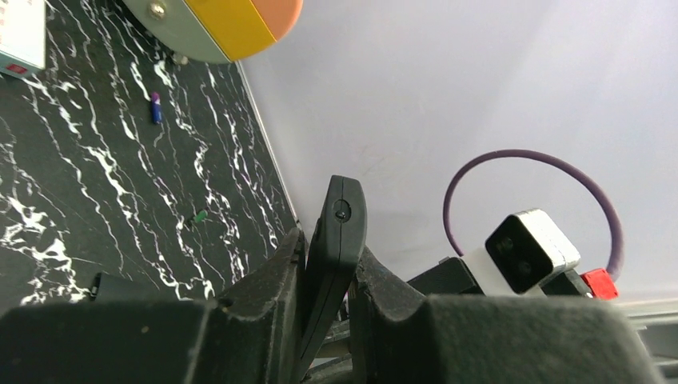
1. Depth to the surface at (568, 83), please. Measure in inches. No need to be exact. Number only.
25
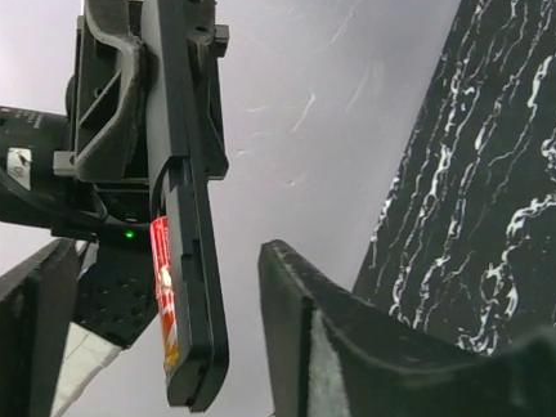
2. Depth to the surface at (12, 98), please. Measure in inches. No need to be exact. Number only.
26
